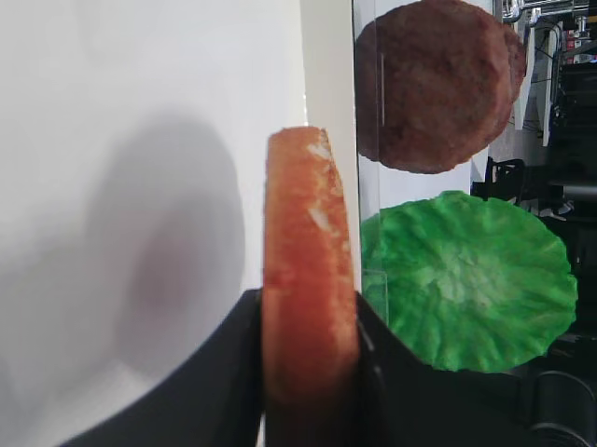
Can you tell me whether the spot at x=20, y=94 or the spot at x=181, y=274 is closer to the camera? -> spot at x=20, y=94
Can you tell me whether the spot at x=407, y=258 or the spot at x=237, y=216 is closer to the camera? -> spot at x=237, y=216
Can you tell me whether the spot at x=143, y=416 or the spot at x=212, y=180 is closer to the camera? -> spot at x=143, y=416
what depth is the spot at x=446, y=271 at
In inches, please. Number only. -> 10.5
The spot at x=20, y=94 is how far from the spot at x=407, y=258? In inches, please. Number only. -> 8.5
